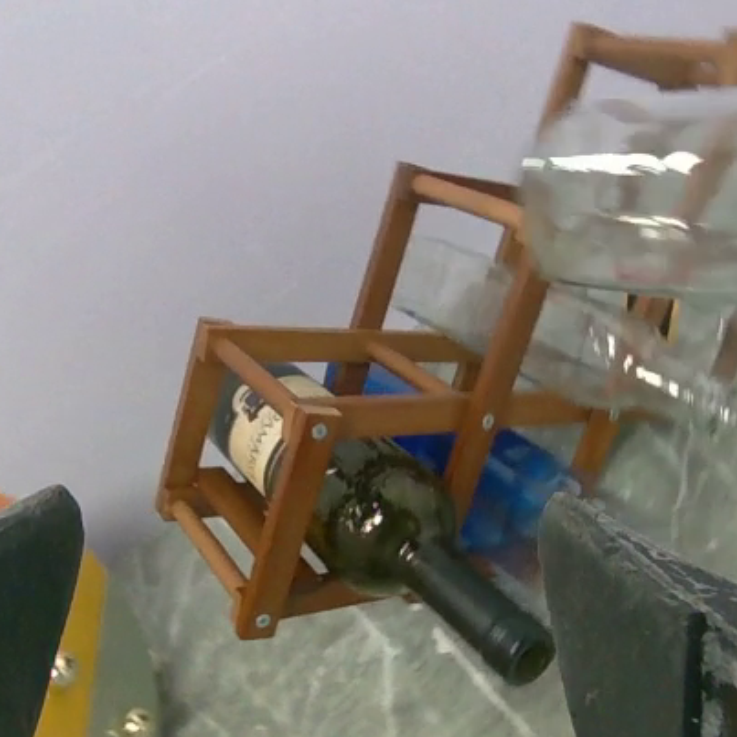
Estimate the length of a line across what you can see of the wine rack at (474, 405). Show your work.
Physical size ≈ 25.7 cm
Opposite edges: (155, 506), (544, 295)
Size in pixels = √((544 - 155)² + (506 - 295)²) = 443 px
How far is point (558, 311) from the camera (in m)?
0.44
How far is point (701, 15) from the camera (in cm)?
75.9
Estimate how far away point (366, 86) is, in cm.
63.8
